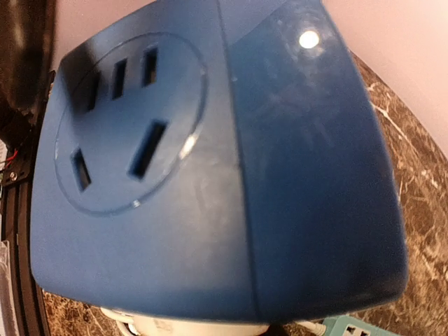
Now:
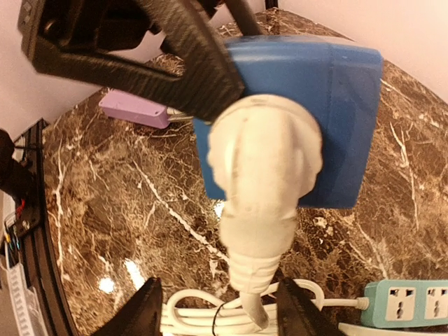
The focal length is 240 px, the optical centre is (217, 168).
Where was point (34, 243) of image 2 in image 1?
[18, 195]
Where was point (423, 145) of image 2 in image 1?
[418, 202]
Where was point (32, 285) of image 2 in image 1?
[6, 240]
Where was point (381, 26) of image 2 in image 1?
[410, 73]
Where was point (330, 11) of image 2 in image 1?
[366, 42]
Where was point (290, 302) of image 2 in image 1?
on the gripper
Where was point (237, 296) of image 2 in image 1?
hidden
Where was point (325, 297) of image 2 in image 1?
hidden
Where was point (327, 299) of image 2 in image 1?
hidden
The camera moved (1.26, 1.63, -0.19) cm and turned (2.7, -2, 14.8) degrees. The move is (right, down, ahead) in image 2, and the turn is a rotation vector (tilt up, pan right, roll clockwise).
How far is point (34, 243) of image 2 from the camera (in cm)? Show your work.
Same point in image 1: (18, 195)
Lens distortion: too large to triangulate
Estimated depth ≈ 30.0 cm
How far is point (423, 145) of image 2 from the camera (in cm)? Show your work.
Same point in image 1: (418, 202)
Lens distortion: too large to triangulate
Estimated depth ≈ 26.9 cm
